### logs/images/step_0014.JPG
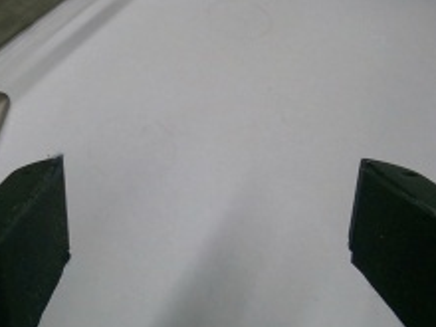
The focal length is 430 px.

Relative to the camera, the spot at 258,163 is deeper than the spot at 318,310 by 36 mm.
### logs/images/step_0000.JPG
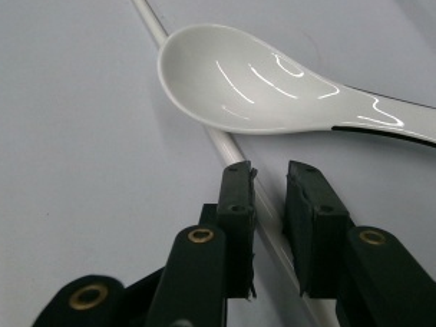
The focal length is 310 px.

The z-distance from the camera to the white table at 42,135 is 137 mm.
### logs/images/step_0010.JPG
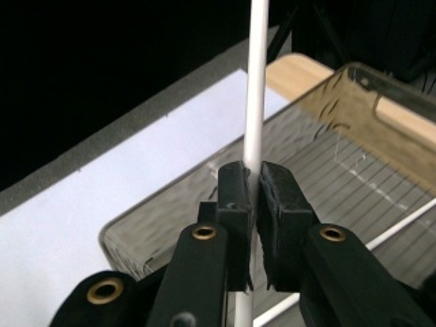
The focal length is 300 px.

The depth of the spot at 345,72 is 273 mm.
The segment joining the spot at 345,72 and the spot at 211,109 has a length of 161 mm.
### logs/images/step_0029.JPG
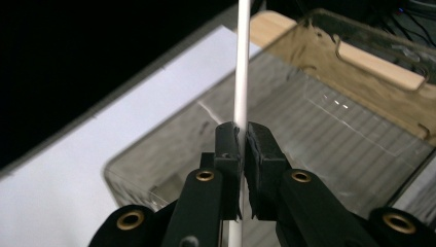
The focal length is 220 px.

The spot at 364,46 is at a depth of 217 mm.
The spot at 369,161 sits 213 mm from the camera.
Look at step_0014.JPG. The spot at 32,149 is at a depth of 181 mm.
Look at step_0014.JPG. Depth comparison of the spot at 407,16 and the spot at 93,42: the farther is the spot at 407,16.
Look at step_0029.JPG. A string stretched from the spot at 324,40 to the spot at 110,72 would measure 907 mm.
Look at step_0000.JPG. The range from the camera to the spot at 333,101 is 90 mm.
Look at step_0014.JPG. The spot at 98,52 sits 225 mm from the camera.
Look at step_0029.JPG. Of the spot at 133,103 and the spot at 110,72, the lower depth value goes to the spot at 133,103.
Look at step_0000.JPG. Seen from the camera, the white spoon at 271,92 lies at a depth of 96 mm.
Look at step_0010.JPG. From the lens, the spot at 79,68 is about 905 mm away.
